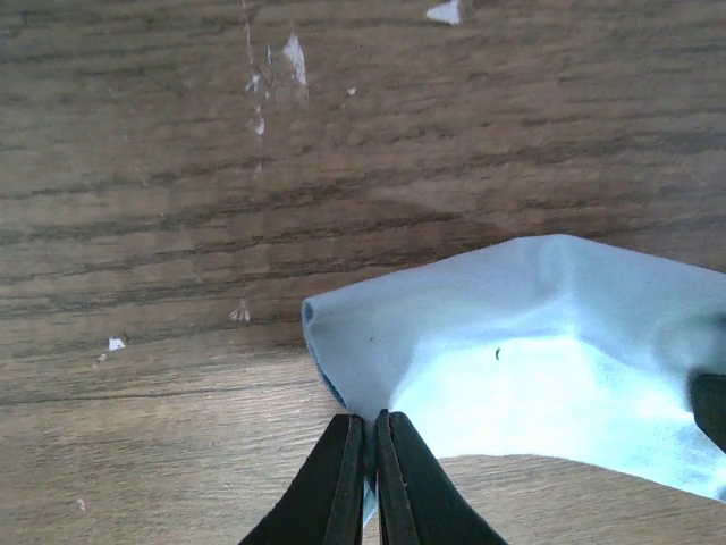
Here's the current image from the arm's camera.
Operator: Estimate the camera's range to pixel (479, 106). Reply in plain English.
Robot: It's about 11.0 cm away.
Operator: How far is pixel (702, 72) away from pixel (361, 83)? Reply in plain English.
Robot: 8.8 cm
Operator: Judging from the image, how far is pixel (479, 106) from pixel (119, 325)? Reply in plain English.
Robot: approx 10.7 cm
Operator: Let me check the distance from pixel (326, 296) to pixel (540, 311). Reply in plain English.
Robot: They're about 5.7 cm apart.
